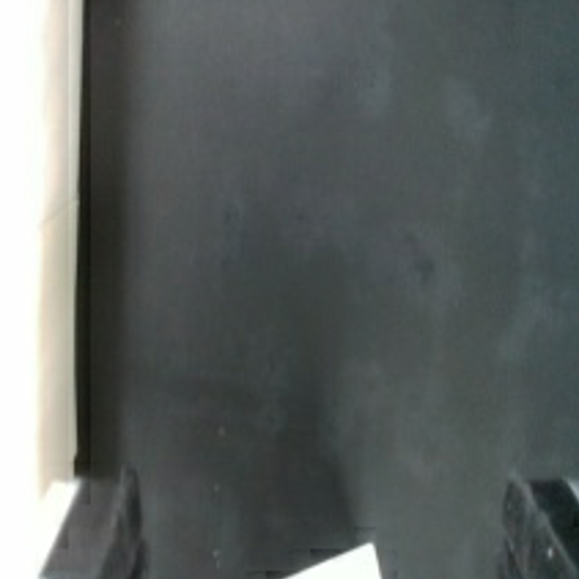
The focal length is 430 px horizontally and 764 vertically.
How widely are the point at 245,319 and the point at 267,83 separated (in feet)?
0.146

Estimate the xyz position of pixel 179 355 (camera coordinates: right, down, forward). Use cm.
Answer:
(-3.8, 1.3, 14.9)

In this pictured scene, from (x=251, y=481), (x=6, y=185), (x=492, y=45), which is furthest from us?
(x=251, y=481)

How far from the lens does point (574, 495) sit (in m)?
0.079

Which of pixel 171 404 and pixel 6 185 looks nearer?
pixel 6 185

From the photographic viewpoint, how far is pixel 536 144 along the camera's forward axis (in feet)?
0.468

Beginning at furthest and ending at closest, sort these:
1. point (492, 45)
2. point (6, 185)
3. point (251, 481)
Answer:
point (251, 481), point (492, 45), point (6, 185)

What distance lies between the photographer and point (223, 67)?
0.133 metres

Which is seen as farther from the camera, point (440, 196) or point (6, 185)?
point (440, 196)

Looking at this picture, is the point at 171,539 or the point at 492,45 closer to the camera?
the point at 492,45

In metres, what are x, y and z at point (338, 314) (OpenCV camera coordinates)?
(0.017, 0.005, 0.149)

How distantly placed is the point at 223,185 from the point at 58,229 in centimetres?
4.8

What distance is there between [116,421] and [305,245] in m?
0.074

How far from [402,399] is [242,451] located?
2.29 inches

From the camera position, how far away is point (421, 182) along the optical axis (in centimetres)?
14.3

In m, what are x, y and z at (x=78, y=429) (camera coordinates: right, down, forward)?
(-0.073, 0.027, 0.151)

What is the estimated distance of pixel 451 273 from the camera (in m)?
0.149

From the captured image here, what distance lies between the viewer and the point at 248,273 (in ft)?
0.476

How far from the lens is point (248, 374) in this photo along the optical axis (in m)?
0.151

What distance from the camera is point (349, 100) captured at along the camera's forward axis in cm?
13.7

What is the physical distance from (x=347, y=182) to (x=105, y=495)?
91 millimetres

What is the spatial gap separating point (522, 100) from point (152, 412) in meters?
0.137

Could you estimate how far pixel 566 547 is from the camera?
2.96 inches
